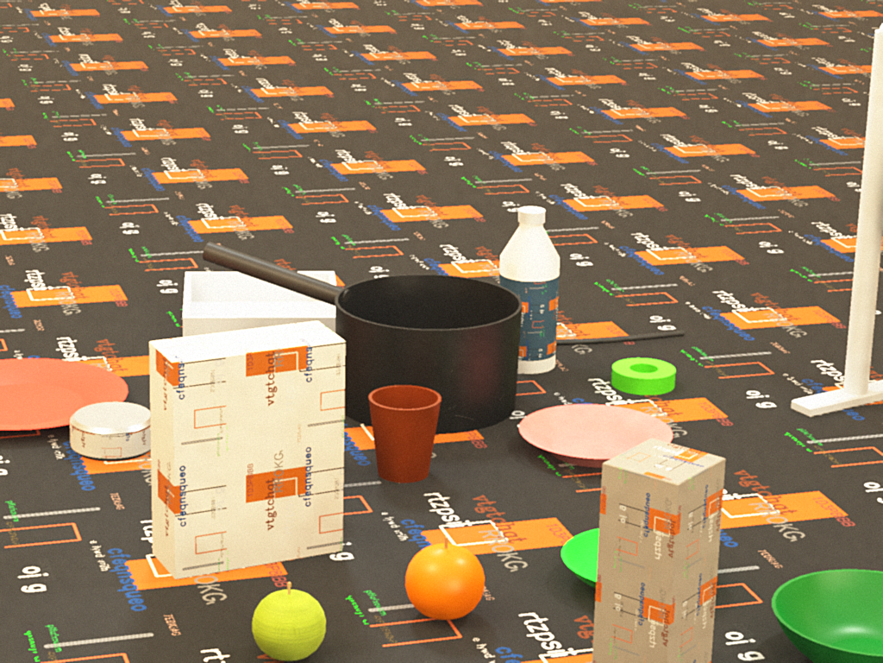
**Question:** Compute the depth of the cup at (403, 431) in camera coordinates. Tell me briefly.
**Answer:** 2.15 m.

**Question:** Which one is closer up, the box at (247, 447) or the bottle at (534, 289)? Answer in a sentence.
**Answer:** That would be the box.

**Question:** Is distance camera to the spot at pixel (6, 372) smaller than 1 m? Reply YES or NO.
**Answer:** NO

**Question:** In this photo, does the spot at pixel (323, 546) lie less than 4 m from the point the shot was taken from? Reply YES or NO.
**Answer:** YES

